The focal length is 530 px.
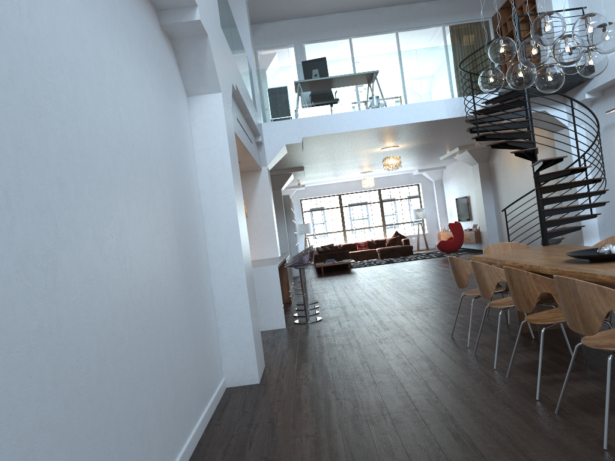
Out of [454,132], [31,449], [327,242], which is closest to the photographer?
[31,449]

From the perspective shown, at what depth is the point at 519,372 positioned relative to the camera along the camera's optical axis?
13.0ft

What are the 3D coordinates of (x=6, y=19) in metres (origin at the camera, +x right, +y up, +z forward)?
(-0.98, 0.69, 1.74)

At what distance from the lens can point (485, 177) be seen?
15.0 metres

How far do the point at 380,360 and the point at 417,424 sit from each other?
1.62 meters

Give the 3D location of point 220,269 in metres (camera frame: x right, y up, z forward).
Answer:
(-0.76, -0.34, 4.61)

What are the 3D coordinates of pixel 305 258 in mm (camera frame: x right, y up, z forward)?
(-21, -384, 7322)

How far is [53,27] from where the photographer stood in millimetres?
2080

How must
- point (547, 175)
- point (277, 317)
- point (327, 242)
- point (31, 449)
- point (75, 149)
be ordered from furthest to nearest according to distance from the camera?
1. point (327, 242)
2. point (547, 175)
3. point (277, 317)
4. point (75, 149)
5. point (31, 449)

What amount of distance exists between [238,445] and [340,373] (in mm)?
1498

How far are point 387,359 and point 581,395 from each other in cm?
181

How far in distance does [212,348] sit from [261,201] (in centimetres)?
572

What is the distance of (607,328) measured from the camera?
4.94 m

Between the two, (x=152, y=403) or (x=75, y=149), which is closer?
(x=75, y=149)

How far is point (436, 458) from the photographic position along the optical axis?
2.75 metres

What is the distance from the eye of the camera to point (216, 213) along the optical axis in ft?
15.1

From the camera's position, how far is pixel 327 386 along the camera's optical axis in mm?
4244

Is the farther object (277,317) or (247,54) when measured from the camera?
(247,54)

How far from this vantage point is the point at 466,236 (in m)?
16.5

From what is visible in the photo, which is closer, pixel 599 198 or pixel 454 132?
pixel 599 198

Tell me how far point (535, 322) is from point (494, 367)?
2.37ft

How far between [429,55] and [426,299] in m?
4.69

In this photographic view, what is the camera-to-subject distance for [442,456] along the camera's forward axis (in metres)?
2.76
